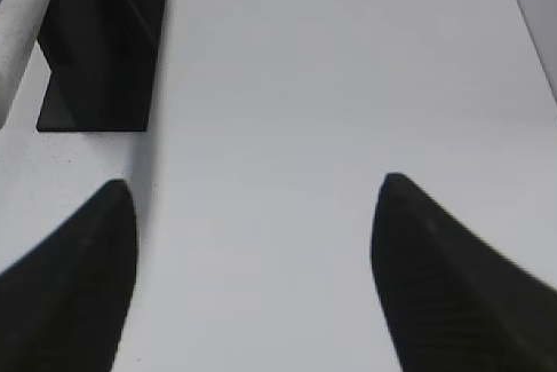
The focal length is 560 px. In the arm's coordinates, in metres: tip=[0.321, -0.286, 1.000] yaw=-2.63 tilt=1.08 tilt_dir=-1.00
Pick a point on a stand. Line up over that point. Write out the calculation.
Stand: at (101, 24)
Going straight down, the gripper lands: below the picture
Offset right in the picture ≈ -0.118 m
Offset up in the picture ≈ 0.227 m
Picture right, in the arm's axes = (cos(yaw), sin(yaw)) = (cos(-2.63), sin(-2.63)) = (-0.872, -0.490)
Picture up, in the arm's axes = (-sin(yaw), cos(yaw)) = (0.490, -0.872)
Move = offset right × picture right + offset up × picture up = -0.118 × (-0.872, -0.490) + 0.227 × (0.490, -0.872) = (0.214, -0.140) m
New position = tip + move = (0.321, -0.286) + (0.214, -0.140) = (0.535, -0.426) m
Length of the move = √(0.214² + (-0.140)²) = 0.256 m
Lined up before the move (within 0.02 m)? 0.256 ≥ 0.02, so no
